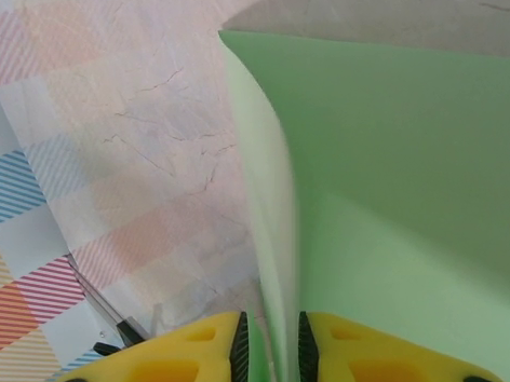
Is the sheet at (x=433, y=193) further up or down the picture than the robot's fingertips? In the picture, the sheet at (x=433, y=193) appears further up.
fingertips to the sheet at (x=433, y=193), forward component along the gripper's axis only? That'd be 1.5 cm.
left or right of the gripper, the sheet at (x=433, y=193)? Looks like right.
